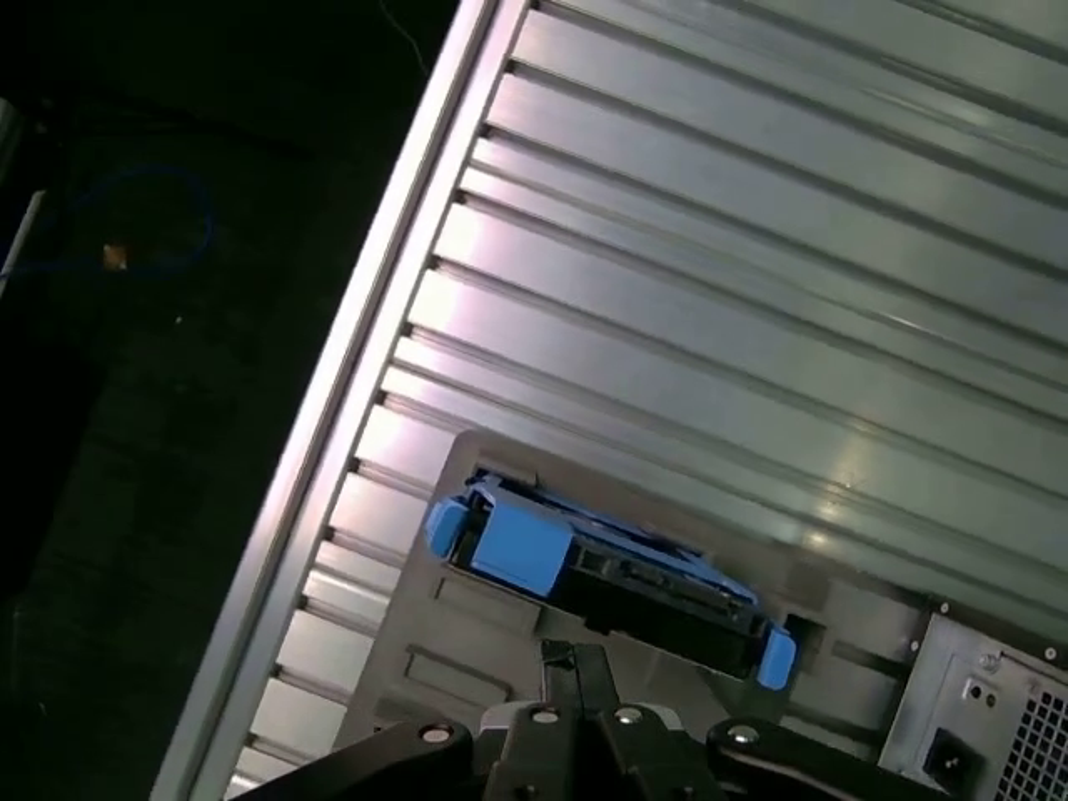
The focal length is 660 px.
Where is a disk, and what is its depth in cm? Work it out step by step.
Location: (604, 571)
Edge pixels: (437, 503), (796, 652)
Apparent span = sqrt((796 - 437)^2 + (652 - 503)^2) = 389 px
Actual span: about 11.6 cm
Depth = focal length * actual span / apparent span = 660 * 11.6 / 389 = 19.7 cm
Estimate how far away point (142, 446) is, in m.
1.136
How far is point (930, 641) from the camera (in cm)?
35.1
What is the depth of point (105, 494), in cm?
113.2
